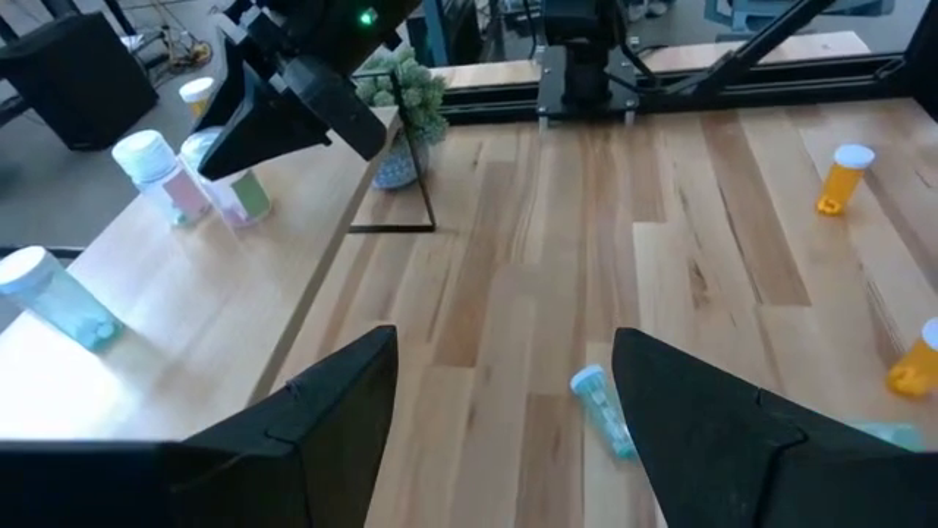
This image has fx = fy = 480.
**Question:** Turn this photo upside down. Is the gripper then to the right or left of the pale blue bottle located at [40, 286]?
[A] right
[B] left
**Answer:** [B] left

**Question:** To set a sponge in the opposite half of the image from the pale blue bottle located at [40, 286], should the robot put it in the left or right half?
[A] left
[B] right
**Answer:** [B] right

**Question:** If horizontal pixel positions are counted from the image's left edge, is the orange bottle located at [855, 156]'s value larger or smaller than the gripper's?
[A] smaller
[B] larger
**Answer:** [B] larger

